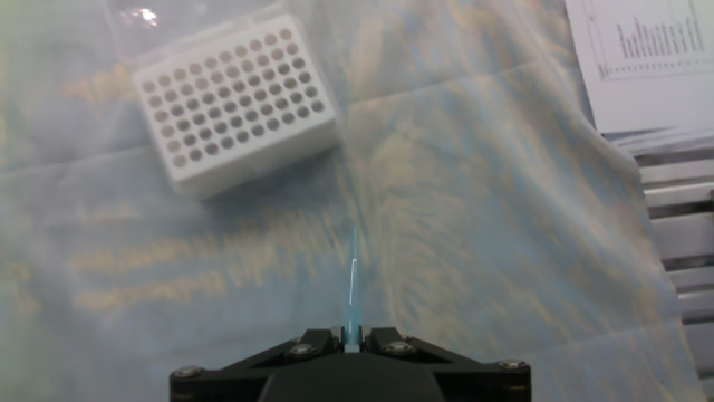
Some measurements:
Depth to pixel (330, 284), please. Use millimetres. 368 mm.
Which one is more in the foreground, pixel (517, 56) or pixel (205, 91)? Pixel (205, 91).
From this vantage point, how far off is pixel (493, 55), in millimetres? 393 mm.
